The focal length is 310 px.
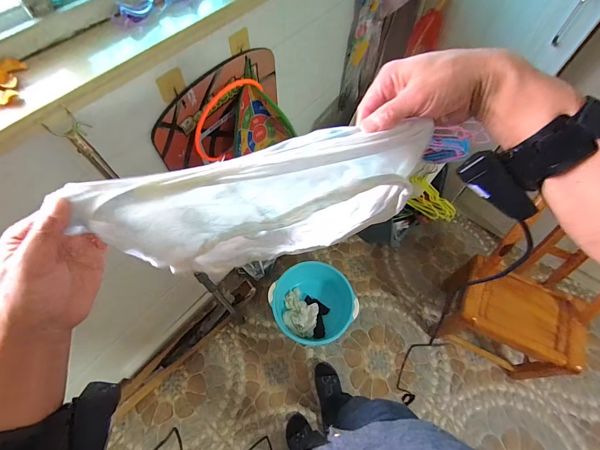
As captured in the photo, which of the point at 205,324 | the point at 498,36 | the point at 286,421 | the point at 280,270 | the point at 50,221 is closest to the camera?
the point at 50,221

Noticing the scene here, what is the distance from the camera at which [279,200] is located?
1.020ft

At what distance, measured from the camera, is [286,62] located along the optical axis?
1.20m

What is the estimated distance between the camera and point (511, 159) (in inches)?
10.25

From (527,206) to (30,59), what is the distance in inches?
30.73

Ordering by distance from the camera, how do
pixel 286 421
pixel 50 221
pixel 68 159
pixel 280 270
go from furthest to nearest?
pixel 280 270 → pixel 286 421 → pixel 68 159 → pixel 50 221

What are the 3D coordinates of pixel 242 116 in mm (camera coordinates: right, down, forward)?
(-155, -293, 826)

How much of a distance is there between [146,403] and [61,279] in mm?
1288

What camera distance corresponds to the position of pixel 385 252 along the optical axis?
1.59 m

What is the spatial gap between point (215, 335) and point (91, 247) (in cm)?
119.6

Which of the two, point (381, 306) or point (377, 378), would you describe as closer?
point (377, 378)

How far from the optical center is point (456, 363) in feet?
4.40

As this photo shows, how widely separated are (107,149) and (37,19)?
0.758 feet

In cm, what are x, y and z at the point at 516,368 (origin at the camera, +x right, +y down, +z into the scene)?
(90.7, 60.0, 128.6)

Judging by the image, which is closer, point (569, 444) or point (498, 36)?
point (498, 36)

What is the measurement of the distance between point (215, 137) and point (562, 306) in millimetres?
1358

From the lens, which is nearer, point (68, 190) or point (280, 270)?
point (68, 190)

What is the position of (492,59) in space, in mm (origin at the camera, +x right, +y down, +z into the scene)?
(150, -129, 239)

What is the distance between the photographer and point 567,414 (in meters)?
1.30

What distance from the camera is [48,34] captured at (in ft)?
1.79

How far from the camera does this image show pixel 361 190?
1.049ft

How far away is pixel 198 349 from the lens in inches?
52.70

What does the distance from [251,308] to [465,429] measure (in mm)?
1013
